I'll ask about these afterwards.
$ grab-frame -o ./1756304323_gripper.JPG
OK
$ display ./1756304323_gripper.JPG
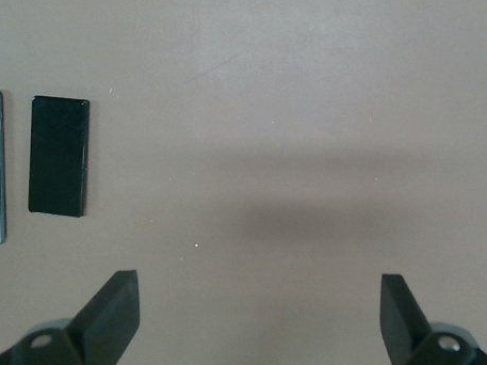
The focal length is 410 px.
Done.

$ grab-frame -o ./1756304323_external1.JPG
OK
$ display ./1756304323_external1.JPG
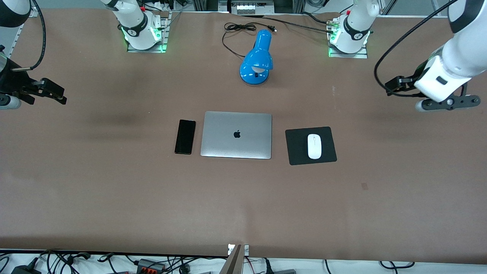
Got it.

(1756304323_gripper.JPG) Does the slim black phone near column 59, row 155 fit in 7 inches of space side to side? Yep.
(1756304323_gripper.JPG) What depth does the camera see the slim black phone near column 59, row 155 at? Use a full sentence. The range from the camera to the slim black phone near column 59, row 155 is 21.2 inches.
